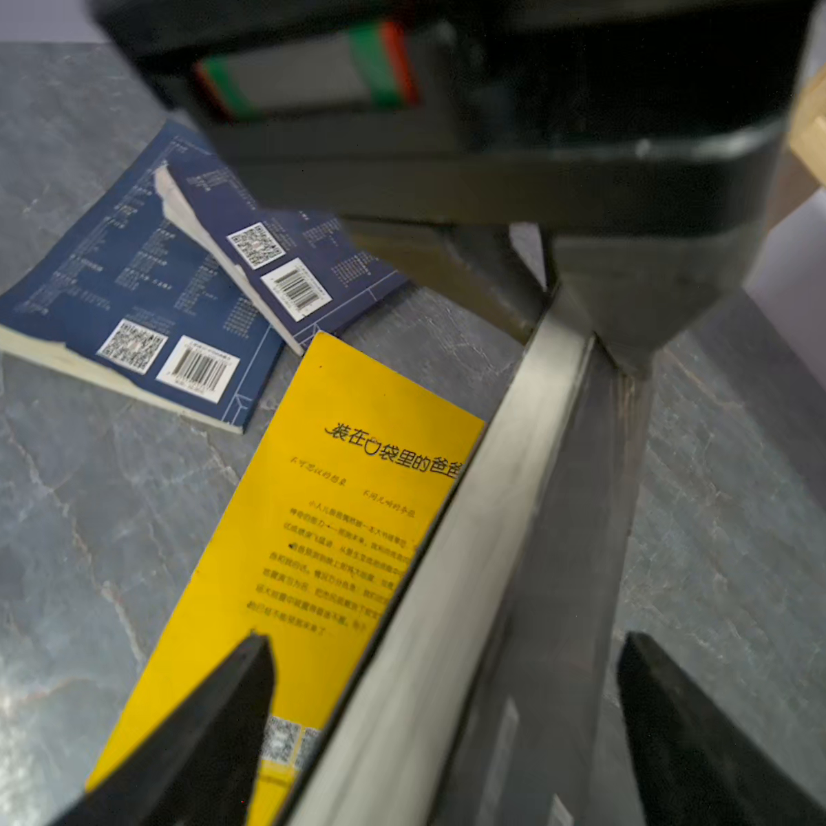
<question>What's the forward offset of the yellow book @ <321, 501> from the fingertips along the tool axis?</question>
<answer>0.131 metres</answer>
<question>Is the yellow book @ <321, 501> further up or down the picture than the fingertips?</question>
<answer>up</answer>
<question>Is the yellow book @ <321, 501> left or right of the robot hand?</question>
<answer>left</answer>
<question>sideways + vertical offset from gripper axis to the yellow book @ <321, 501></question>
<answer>left by 0.061 metres, then down by 0.065 metres</answer>
